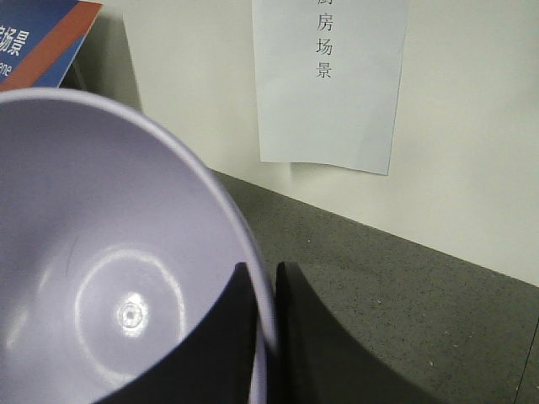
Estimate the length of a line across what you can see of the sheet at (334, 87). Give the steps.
True span ≈ 21.1 cm
Edges: (256, 87), (398, 87)
Apparent span = 398 - 256 = 142 px
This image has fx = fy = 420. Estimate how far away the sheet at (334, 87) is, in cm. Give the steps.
Distance from the camera = focal length × true span / apparent span = 420 × 21.1 / 142 = 62.4 cm
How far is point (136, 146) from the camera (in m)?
0.13
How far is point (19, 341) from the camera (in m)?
0.15
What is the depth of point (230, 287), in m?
0.10
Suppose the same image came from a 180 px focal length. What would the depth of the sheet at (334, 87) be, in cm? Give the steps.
Distance from the camera = focal length × true span / apparent span = 180 × 21.1 / 142 = 26.7 cm
